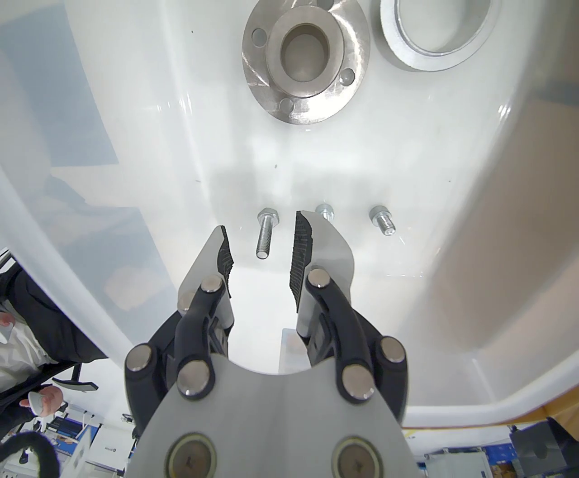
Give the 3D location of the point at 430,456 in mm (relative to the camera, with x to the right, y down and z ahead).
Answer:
(3383, 4929, 4218)

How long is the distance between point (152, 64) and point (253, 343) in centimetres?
28.8

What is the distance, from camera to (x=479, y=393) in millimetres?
108

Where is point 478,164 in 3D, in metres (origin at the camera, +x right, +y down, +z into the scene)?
(0.116, -0.039, 0.117)

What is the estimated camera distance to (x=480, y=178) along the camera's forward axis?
120 mm

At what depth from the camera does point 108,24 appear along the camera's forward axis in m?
0.097

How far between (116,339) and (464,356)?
0.186 meters

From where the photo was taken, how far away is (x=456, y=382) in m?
0.116

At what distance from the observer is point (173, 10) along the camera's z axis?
0.093m

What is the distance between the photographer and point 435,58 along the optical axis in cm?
8.4

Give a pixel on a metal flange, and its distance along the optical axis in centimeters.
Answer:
[305, 58], 9.3 centimeters

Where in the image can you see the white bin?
(456, 252)

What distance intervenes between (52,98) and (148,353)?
6.31 inches

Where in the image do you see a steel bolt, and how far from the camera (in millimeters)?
(267,222), 144 millimeters

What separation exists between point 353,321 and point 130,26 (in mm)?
163

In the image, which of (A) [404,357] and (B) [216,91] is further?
(B) [216,91]

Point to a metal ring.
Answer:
(437,31)

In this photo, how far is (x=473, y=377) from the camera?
115mm

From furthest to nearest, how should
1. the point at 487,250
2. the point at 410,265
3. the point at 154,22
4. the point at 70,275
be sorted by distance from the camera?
the point at 410,265 > the point at 487,250 > the point at 154,22 > the point at 70,275

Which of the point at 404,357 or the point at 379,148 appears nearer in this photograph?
the point at 404,357

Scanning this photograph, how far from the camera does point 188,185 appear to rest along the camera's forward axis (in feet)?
0.483
